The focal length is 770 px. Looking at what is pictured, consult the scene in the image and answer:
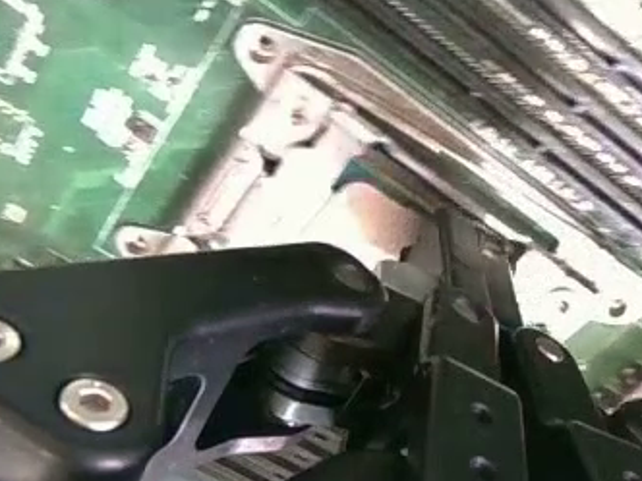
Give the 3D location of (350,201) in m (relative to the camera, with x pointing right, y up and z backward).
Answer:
(0.006, 0.008, -0.159)

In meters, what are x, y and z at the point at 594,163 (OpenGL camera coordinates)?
(0.055, 0.016, -0.150)

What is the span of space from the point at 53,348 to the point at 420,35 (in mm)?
93

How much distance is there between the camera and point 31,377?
0.238ft

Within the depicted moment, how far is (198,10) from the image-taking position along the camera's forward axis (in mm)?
151

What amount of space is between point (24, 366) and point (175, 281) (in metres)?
0.024

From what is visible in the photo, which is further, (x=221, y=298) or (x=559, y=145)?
(x=559, y=145)

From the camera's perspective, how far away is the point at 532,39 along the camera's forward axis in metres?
0.139

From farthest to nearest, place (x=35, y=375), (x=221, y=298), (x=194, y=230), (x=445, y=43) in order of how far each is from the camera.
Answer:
(x=194, y=230) > (x=445, y=43) > (x=221, y=298) > (x=35, y=375)

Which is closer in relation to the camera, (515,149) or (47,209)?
(515,149)

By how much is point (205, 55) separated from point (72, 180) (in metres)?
0.045

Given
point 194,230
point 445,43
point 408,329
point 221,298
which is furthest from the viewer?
point 194,230

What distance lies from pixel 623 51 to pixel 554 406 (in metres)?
0.071

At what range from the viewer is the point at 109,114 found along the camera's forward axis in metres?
0.166

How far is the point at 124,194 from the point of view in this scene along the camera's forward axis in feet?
0.576

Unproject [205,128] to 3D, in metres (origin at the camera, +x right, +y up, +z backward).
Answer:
(-0.023, 0.023, -0.164)

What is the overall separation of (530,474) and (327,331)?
0.034 metres

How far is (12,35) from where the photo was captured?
161 millimetres

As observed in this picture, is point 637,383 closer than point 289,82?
No

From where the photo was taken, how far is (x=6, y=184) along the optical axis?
180mm

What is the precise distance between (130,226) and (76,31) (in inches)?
1.70

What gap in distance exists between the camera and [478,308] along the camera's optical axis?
4.94 inches

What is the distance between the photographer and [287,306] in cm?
10.0
